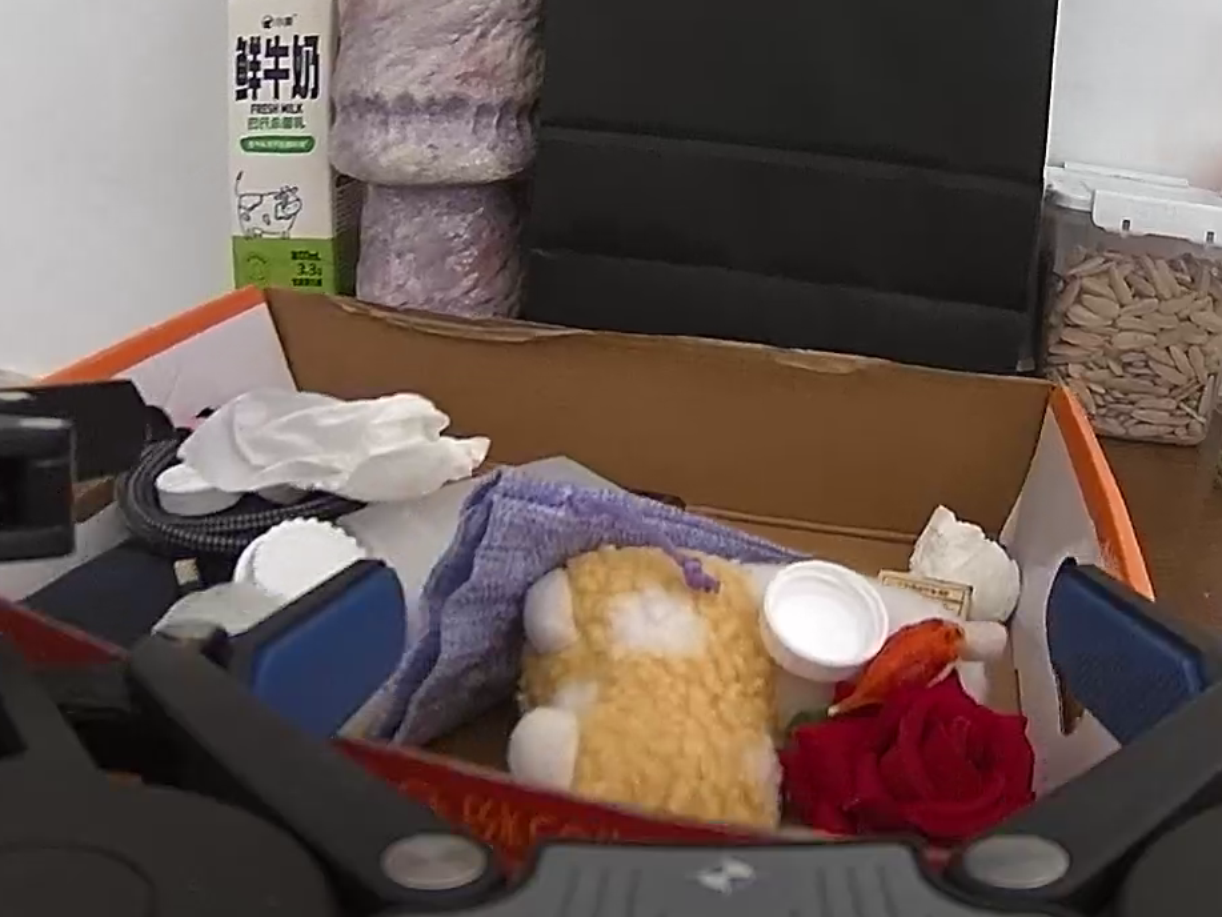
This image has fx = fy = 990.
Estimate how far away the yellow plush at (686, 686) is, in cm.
22.2
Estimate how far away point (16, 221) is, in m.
0.761
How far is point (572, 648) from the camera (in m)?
0.213
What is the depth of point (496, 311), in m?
0.559
